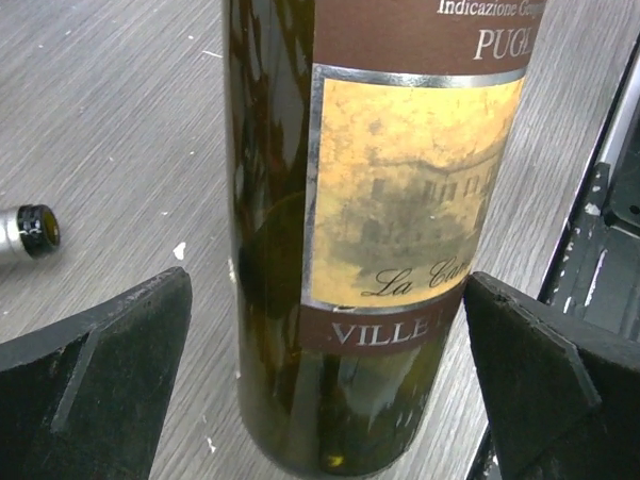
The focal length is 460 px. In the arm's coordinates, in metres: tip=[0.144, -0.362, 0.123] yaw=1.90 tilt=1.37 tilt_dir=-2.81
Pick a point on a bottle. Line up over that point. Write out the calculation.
Bottle: pixel (383, 182)
Going straight down, the gripper lands at: (326, 282)
Gap right in the picture ≈ 0.012 m
Gap up in the picture ≈ -0.003 m
Picture right, in the arm's axes = (cos(yaw), sin(yaw)) = (cos(1.90), sin(1.90)) = (-0.323, 0.946)
Picture up, in the arm's axes = (-sin(yaw), cos(yaw)) = (-0.946, -0.323)
Move = gap right × picture right + gap up × picture up = 0.012 × (-0.323, 0.946) + (-0.003) × (-0.946, -0.323) = (-0.001, 0.012) m
Target = tip + move = (0.144, -0.362) + (-0.001, 0.012) = (0.143, -0.350) m
Distance to move = √((-0.001)² + 0.012²) = 0.012 m
Already lined up (within 0.02 m)? 0.012 < 0.02, so yes
